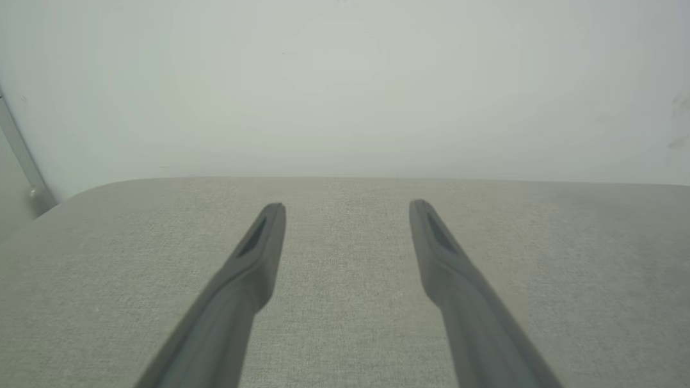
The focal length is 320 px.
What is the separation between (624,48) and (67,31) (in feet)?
3.391

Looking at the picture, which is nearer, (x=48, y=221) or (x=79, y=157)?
(x=48, y=221)

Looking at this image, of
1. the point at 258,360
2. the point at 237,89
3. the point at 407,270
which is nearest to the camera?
the point at 258,360

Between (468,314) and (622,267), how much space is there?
0.346m

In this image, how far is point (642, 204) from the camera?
1.341 ft

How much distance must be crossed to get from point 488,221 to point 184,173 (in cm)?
61.4

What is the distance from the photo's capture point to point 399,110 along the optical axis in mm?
613

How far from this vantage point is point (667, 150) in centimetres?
63.8

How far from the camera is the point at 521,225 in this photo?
1.185 ft

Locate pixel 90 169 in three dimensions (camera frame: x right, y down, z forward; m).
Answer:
(-0.554, -0.054, 0.698)

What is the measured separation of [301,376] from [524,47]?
633 mm

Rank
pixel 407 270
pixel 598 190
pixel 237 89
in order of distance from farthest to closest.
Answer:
pixel 237 89
pixel 598 190
pixel 407 270

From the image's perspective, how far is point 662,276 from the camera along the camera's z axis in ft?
0.928

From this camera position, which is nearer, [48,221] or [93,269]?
[93,269]

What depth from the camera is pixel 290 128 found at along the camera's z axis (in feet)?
2.083

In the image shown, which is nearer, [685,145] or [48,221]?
[48,221]

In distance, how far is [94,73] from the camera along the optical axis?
596 mm

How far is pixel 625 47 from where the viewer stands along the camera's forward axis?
0.543 meters

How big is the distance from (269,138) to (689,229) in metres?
0.674

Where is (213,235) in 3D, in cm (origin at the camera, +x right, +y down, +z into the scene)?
(-14.3, 4.5, 35.1)

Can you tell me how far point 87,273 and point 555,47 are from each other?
0.767m

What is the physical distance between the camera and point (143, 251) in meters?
0.330

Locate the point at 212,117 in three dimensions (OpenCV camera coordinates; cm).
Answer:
(-26.1, -15.2, 62.9)
